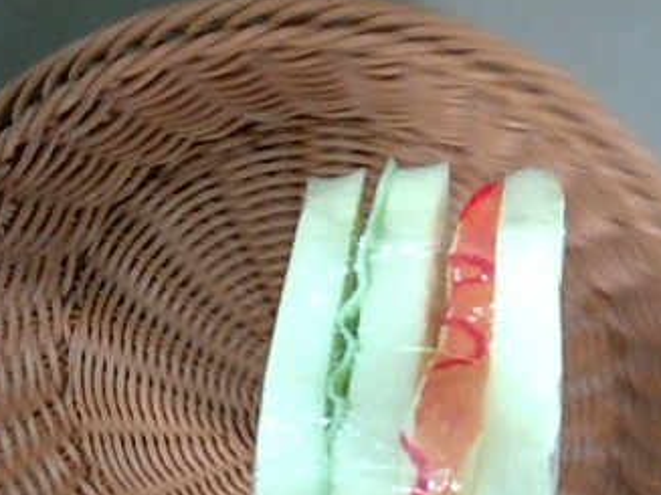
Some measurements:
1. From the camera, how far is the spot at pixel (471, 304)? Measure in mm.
Looks like 130 mm.
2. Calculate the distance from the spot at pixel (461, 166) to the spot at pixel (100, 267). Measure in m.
My estimate is 0.14 m.
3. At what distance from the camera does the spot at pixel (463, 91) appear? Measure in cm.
About 23 cm.
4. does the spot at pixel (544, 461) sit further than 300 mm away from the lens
no
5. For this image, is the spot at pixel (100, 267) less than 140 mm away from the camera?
no
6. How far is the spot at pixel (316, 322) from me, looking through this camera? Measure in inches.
About 5 in from the camera.
